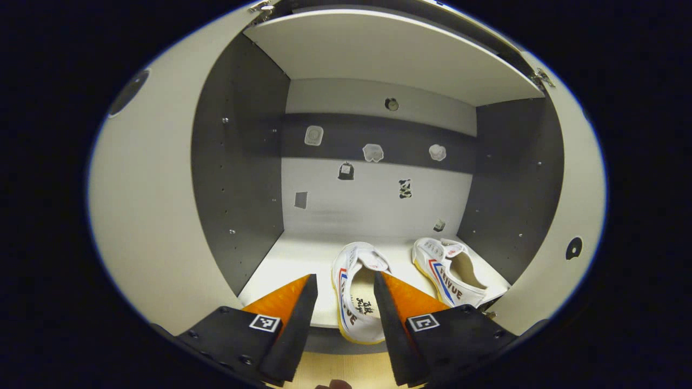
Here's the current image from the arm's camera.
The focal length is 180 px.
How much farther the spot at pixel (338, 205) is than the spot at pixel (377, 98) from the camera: 10.2 cm.
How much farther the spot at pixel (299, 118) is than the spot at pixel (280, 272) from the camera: 6.2 cm.
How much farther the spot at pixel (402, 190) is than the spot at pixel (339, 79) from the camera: 10.3 cm.
